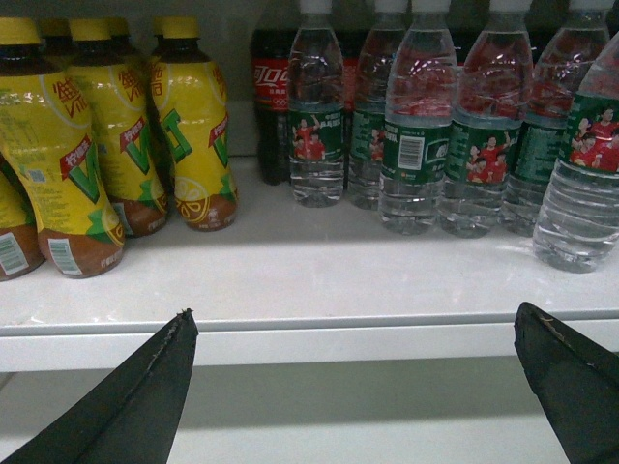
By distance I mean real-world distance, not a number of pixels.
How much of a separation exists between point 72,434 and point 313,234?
36.0cm

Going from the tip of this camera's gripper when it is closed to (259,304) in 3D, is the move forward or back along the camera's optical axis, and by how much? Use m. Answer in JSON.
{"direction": "forward", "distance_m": 0.220}

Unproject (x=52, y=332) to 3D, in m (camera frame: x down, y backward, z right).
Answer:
(0.070, -0.300, -0.206)

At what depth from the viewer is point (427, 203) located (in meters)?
0.396

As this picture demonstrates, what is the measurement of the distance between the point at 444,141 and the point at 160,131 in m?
0.284

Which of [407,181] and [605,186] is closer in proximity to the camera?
[605,186]

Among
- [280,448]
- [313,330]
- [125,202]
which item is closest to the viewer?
[313,330]

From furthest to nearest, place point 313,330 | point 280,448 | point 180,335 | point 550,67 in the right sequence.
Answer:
1. point 280,448
2. point 550,67
3. point 313,330
4. point 180,335

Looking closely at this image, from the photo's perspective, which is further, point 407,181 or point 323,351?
point 407,181

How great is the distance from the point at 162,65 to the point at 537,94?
333mm

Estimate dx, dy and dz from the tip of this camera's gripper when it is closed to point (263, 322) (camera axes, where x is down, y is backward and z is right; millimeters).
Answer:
(41, -205, -52)

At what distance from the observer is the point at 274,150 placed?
0.495m

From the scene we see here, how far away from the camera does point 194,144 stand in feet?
1.195

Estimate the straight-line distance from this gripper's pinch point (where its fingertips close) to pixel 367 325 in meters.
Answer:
0.216

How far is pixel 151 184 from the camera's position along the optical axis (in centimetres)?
39.3

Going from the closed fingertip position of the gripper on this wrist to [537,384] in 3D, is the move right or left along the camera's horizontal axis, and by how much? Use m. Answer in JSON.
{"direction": "right", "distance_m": 0.043}

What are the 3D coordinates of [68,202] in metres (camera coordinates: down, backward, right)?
(-0.032, -0.310, -0.201)

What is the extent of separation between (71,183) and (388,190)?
284mm

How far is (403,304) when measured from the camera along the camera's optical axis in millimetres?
320

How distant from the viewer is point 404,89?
13.67 inches

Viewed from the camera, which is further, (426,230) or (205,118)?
(426,230)

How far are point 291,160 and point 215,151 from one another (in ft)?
0.342

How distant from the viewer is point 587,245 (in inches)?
13.22

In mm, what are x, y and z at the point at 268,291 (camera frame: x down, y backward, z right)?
(43, -336, -43)

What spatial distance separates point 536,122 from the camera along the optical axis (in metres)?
0.356

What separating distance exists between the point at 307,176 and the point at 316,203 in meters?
0.035

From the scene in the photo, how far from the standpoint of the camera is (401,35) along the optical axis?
1.222 ft
